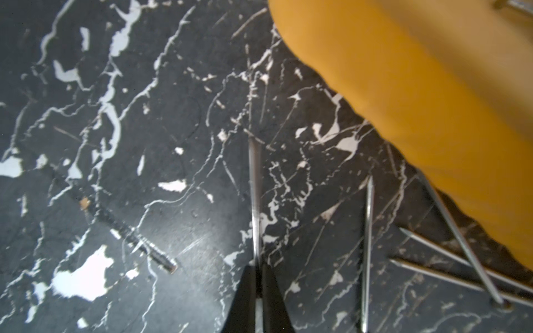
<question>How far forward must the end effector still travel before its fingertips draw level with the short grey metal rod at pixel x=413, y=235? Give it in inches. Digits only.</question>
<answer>0.2</answer>
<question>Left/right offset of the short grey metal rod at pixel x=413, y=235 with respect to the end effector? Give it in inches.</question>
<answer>right: 2.9</answer>
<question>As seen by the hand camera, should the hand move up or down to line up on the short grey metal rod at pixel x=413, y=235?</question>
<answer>up</answer>
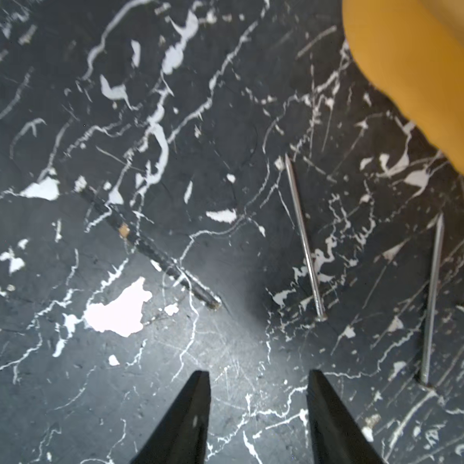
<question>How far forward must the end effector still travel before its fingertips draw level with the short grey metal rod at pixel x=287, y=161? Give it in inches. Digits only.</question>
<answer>2.5</answer>
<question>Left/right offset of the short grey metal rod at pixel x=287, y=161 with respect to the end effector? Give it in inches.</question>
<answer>right: 0.5</answer>
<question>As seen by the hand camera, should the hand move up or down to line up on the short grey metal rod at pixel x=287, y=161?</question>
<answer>up</answer>
